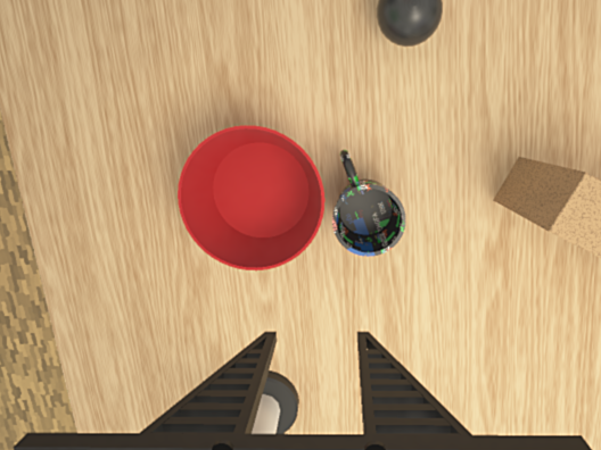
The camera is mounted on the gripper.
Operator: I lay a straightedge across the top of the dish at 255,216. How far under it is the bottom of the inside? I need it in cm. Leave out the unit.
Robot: 6.1
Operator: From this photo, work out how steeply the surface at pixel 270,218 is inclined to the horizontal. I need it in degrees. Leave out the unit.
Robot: 0
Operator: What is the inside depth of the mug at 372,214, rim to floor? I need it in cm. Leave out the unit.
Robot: 6.3
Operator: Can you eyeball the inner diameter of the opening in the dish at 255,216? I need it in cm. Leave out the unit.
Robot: 14.3
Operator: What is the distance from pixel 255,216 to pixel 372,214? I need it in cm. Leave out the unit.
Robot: 13.5
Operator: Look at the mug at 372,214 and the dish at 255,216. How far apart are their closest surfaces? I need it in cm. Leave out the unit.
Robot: 0.9
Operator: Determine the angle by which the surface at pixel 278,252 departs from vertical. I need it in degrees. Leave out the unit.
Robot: 15
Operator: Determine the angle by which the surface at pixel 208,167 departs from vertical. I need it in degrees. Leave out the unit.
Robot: 18
